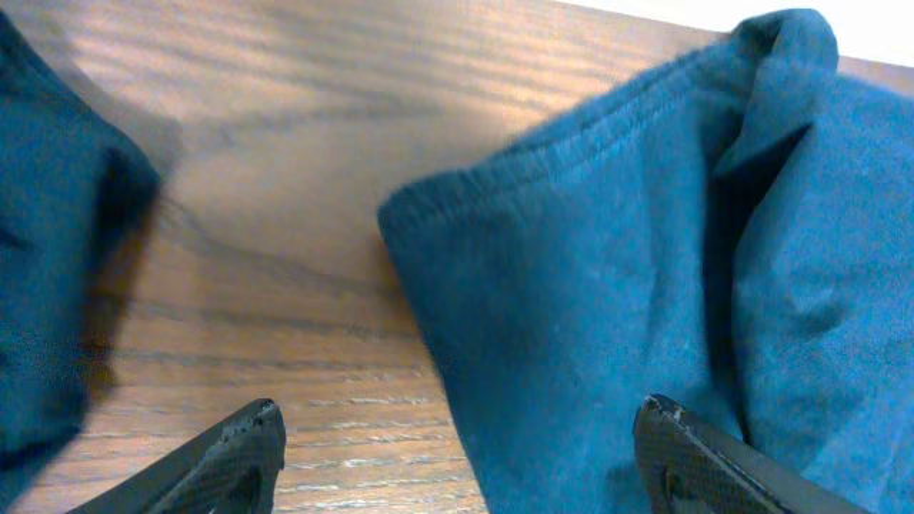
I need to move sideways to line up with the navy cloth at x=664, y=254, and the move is 9 centimetres to the right.
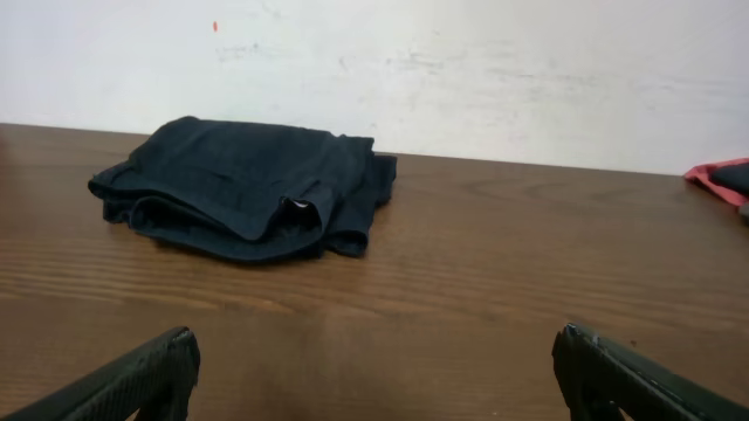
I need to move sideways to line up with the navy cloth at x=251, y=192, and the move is 14 centimetres to the left.
